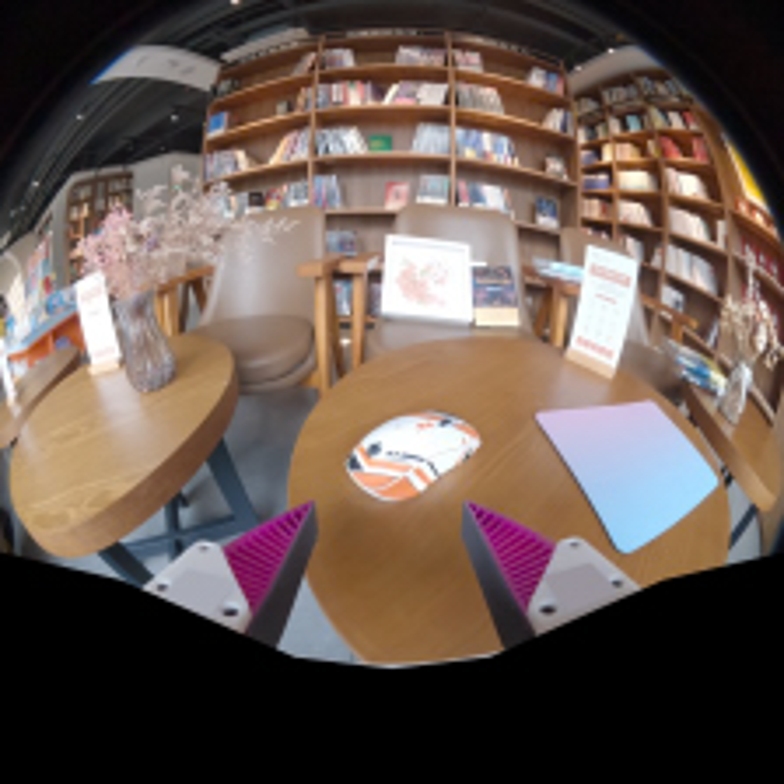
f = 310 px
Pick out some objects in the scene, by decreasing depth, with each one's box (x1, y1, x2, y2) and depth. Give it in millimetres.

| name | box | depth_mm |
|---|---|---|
| dark book | [536, 196, 560, 228] | 1601 |
| brown leather chair | [192, 206, 343, 396] | 1004 |
| brown leather chair | [364, 203, 532, 360] | 940 |
| framed picture | [382, 234, 472, 322] | 928 |
| dark book | [472, 266, 518, 326] | 915 |
| white sign stand | [567, 245, 640, 378] | 395 |
| glass vase | [112, 290, 175, 392] | 347 |
| white orange computer mouse | [346, 410, 480, 500] | 243 |

